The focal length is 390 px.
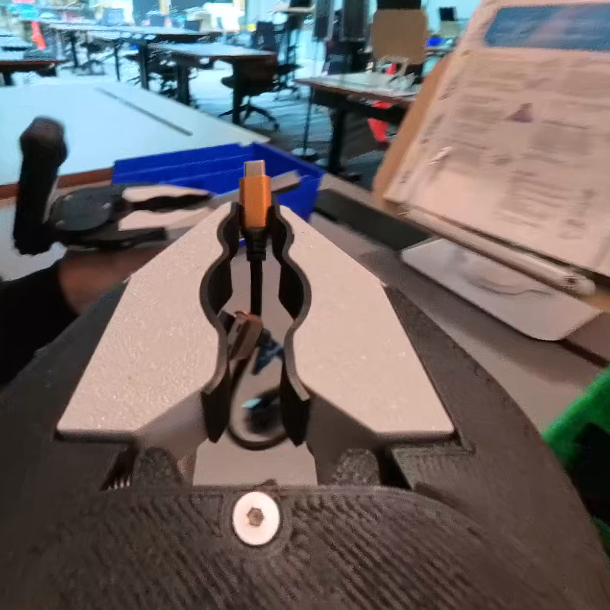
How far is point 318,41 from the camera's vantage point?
2.80 metres

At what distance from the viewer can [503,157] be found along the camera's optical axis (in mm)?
471

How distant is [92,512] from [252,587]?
0.02 m

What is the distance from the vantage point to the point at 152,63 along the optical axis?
13.731 ft

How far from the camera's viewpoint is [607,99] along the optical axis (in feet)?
1.37

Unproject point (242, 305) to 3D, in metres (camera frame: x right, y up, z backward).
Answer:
(-0.084, 0.008, -0.503)

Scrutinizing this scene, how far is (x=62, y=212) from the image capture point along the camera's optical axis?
1.051ft

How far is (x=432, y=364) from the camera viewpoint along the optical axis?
0.267 ft

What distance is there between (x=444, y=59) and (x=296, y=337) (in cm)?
57.6

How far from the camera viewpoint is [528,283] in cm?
60.0

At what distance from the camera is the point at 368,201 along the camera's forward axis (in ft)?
2.63

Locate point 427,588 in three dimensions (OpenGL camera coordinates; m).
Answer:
(0.013, -0.030, -0.052)

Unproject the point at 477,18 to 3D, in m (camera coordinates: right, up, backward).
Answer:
(0.221, 0.375, -0.486)

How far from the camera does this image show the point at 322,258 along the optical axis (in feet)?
0.34

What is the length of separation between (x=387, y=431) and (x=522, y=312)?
1.794ft

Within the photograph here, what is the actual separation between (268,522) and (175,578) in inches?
0.51
